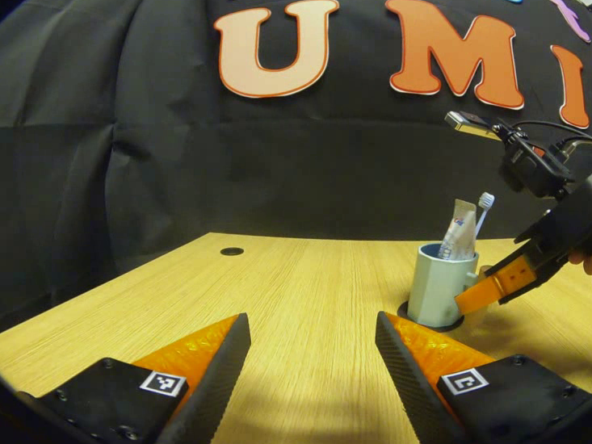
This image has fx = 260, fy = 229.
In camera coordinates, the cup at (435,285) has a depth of 26.4 centimetres.
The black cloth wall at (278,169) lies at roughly 58.5 centimetres from the camera.
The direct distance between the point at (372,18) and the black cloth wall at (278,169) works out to 49.2 centimetres.
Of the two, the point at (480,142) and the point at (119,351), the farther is the point at (480,142).
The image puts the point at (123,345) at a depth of 22.1 centimetres.
